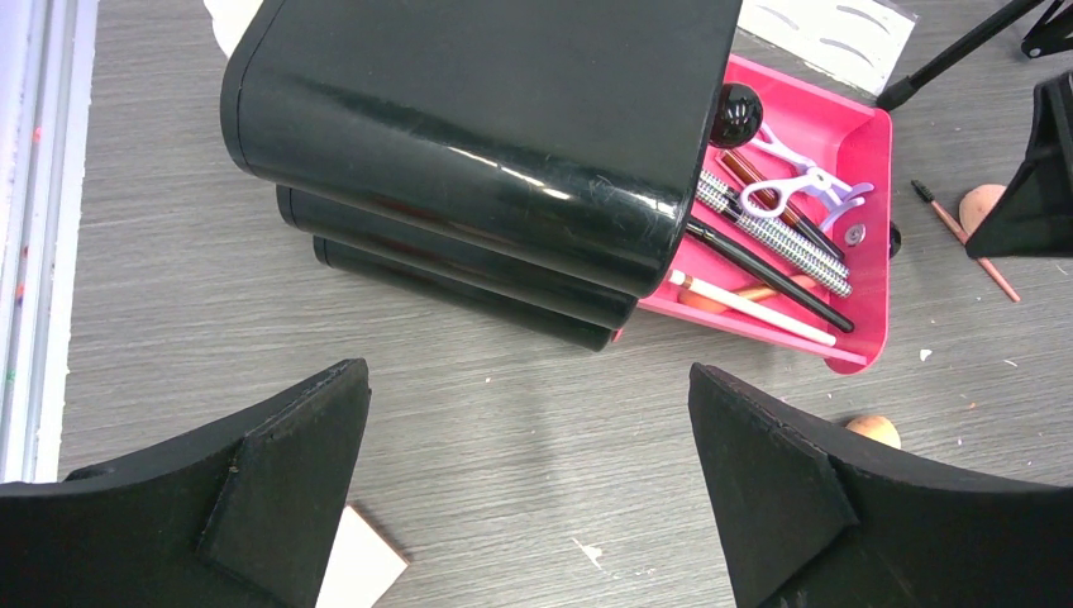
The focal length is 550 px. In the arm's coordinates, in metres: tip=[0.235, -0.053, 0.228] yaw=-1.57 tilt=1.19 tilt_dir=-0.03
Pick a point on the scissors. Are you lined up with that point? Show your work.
Scissors: at (839, 195)
Spot straight below the gripper: (509, 439)
Gap right in the picture ≈ 0.209 m
Gap up in the picture ≈ 0.149 m
Picture right, in the arm's axes = (cos(yaw), sin(yaw)) = (cos(-1.57), sin(-1.57)) = (0.001, -1.000)
Picture up, in the arm's axes = (-sin(yaw), cos(yaw)) = (1.000, 0.001)
Move = gap right * picture right + gap up * picture up = 0.209 * (0.001, -1.000) + 0.149 * (1.000, 0.001) = (0.149, -0.209) m
Target = tip + move = (0.235, -0.053) + (0.149, -0.209) = (0.384, -0.262) m
Distance to move = sqrt(0.149^2 + (-0.209)^2) = 0.257 m
Lined up (within 0.02 m)? 0.257 >= 0.02, so no
